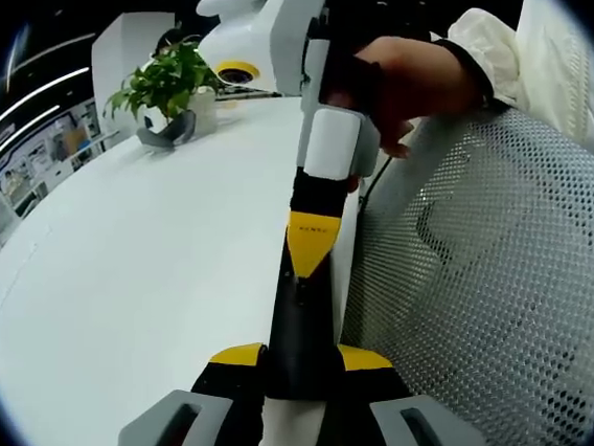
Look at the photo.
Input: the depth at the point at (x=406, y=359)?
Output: Estimated at 0.107 meters.
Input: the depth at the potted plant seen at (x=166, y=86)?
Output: Estimated at 0.436 meters.
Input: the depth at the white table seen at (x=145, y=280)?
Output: Estimated at 0.164 meters.
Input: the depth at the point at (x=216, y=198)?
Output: Estimated at 0.268 meters.
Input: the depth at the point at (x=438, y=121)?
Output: Estimated at 0.143 meters.
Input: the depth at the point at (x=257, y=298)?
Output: Estimated at 0.153 meters.
